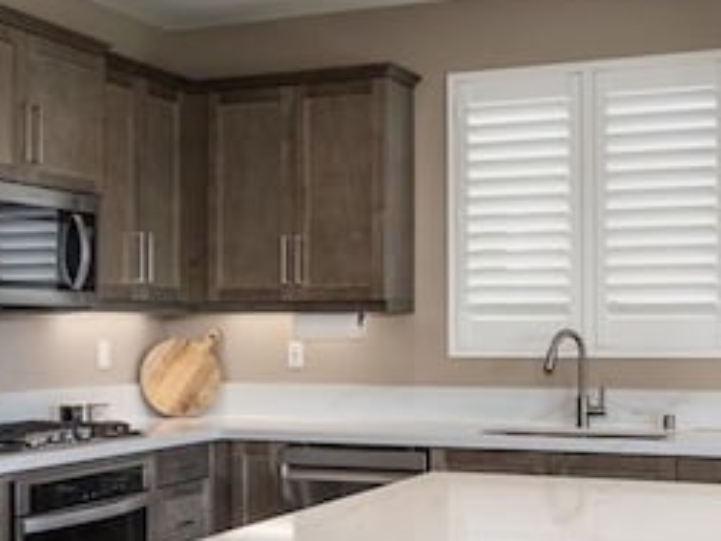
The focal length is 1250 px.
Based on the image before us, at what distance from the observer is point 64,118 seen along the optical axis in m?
4.48

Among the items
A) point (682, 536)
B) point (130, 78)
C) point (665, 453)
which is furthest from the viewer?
point (130, 78)

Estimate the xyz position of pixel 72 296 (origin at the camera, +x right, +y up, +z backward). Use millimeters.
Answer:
(-1015, -96, -4481)

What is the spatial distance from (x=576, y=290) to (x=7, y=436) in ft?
7.23

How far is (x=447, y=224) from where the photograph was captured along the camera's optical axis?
16.9 ft

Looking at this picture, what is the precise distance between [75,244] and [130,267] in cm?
39

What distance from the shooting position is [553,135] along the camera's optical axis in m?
4.98

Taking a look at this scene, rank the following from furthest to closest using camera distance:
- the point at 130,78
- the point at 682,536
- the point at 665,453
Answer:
1. the point at 130,78
2. the point at 665,453
3. the point at 682,536

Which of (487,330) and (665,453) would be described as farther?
(487,330)

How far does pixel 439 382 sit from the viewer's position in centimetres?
515

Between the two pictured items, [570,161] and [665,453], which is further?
[570,161]

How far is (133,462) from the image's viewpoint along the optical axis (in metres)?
4.35

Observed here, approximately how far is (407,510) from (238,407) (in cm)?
298

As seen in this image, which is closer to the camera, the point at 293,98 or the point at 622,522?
the point at 622,522

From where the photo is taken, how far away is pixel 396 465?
177 inches

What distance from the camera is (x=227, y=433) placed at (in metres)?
4.80

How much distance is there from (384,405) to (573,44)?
165 cm

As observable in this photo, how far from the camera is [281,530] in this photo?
2.36 m

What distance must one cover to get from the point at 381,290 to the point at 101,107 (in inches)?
49.9

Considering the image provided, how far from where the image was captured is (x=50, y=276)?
438 centimetres

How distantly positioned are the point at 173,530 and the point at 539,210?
189cm

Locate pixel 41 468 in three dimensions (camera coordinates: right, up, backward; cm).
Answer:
(-99, -62, -390)

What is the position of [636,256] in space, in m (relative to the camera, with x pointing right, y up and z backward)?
(1.07, 0.05, -4.81)
